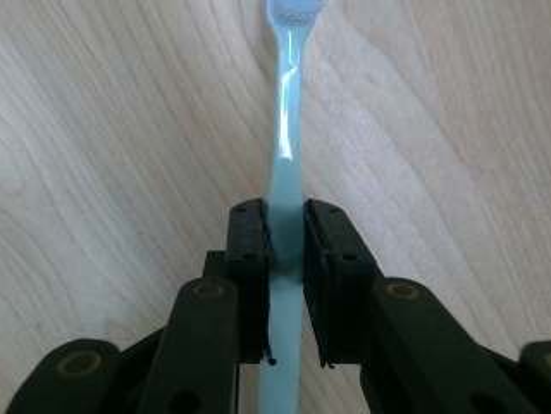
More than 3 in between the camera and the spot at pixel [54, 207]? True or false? true
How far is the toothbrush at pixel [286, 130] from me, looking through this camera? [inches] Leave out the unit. 3.9
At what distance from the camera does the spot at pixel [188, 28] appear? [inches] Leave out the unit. 4.4
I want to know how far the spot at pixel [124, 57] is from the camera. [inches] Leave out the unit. 4.4
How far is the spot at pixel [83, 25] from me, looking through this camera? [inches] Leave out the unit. 4.3
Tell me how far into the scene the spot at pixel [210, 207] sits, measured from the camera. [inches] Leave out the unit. 4.8
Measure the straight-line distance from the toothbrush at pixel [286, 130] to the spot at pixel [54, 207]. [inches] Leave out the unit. 3.2
